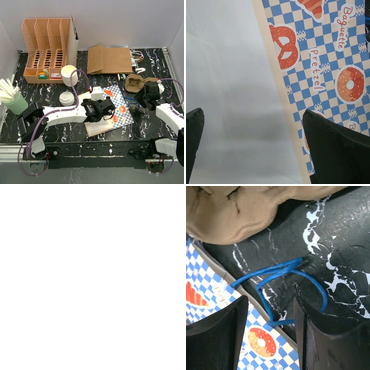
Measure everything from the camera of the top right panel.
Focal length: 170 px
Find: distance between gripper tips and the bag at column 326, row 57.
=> 0.128 meters
